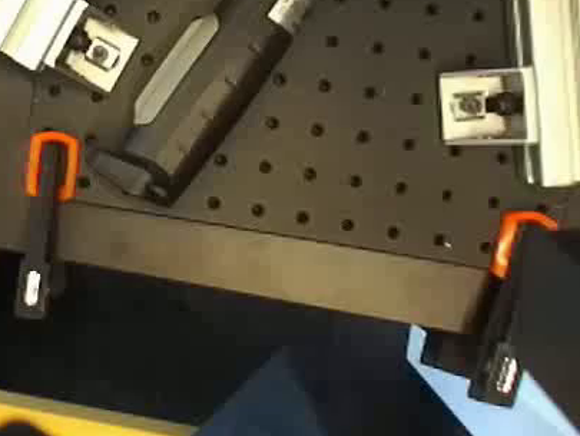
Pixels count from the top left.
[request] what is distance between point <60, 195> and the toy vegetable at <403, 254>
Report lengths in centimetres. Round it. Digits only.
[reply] not in this picture
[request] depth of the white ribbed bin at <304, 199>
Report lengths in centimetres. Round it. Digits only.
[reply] can't see any white ribbed bin
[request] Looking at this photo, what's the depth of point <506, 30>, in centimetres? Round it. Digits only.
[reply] 62
